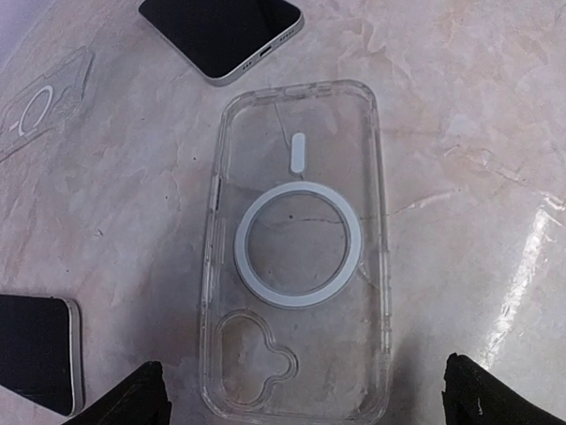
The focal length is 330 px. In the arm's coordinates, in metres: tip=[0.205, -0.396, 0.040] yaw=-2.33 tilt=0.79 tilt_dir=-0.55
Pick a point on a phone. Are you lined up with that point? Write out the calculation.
Phone: at (40, 328)
Where the gripper would land if it went straight down: (321, 367)
Offset right in the image ≈ -0.168 m
Offset up in the image ≈ 0.004 m
Image right, in the arm's axes = (cos(yaw), sin(yaw)) = (cos(-2.33), sin(-2.33)) = (-0.688, -0.725)
Image up, in the arm's axes = (-sin(yaw), cos(yaw)) = (0.725, -0.688)
Move = offset right × image right + offset up × image up = -0.168 × (-0.688, -0.725) + 0.004 × (0.725, -0.688) = (0.118, 0.119) m
New position = tip + move = (0.205, -0.396) + (0.118, 0.119) = (0.323, -0.277) m
Distance to move = √(0.118² + 0.119²) = 0.168 m
Lined up (within 0.02 m)? 0.168 ≥ 0.02, so no
